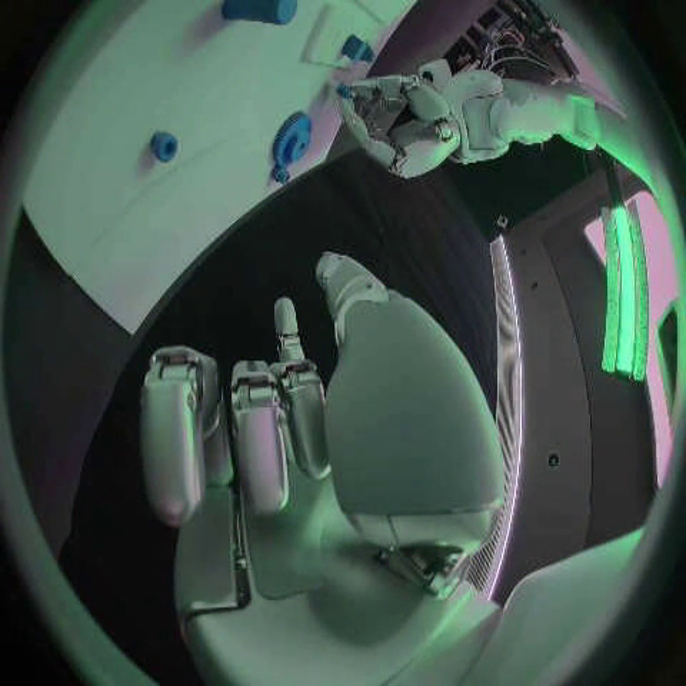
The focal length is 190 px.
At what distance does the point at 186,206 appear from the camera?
12.7cm

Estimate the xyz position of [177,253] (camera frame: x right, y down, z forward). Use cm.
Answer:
(-16.9, -7.4, 15.3)

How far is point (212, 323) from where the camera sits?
0.214 meters

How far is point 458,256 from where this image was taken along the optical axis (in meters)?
1.335

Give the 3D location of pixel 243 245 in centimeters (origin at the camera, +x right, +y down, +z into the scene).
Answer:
(-13.4, -11.0, 24.0)

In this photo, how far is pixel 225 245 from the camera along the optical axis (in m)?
0.223

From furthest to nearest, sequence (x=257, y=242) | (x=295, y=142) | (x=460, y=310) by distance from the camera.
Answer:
(x=460, y=310) > (x=257, y=242) > (x=295, y=142)

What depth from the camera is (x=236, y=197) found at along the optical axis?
0.614ft

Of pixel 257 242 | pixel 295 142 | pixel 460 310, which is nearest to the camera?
pixel 295 142

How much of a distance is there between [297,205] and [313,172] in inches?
3.32

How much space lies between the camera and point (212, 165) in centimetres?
12.3

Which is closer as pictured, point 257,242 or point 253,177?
point 253,177

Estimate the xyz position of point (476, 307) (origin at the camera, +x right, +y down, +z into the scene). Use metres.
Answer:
(1.188, -0.236, 1.405)

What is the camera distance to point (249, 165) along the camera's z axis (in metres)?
0.167

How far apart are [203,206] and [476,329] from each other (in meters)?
1.738

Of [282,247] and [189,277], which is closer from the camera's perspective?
[189,277]

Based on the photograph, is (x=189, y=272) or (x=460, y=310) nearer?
(x=189, y=272)

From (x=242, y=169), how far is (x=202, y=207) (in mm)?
55

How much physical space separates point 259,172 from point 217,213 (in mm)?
65

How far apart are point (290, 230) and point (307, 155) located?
0.357 ft

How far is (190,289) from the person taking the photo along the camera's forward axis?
195 millimetres

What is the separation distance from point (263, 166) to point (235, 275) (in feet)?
0.392

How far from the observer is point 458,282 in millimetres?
1244
